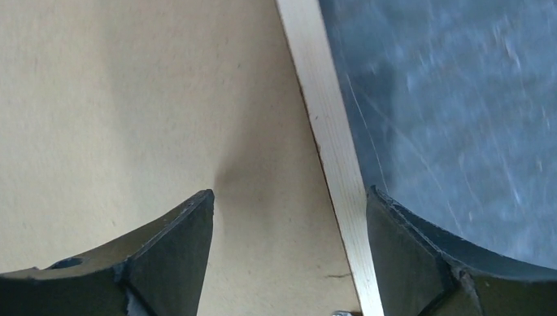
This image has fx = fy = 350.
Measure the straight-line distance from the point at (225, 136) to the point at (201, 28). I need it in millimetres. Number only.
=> 48
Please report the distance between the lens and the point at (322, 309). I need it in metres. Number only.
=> 0.182
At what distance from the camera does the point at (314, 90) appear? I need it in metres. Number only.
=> 0.156
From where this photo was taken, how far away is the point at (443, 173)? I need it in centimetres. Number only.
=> 16.6
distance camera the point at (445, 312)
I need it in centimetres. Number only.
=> 7.0
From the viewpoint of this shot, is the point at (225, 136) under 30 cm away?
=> yes
